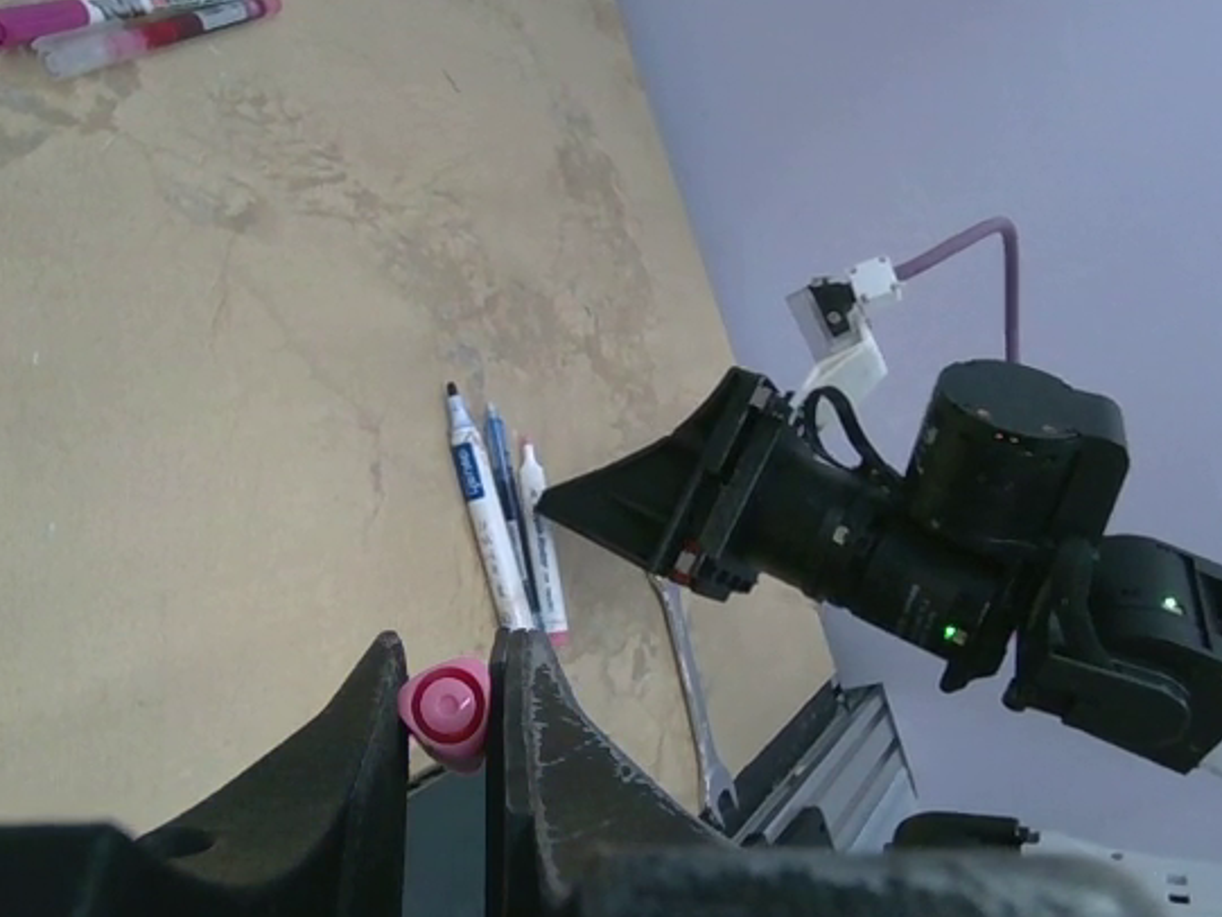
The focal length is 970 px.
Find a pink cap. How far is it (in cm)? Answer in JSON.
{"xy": [443, 694], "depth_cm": 12.2}
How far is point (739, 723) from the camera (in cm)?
62.8
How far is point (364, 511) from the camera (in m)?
0.416
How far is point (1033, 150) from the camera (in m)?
0.687
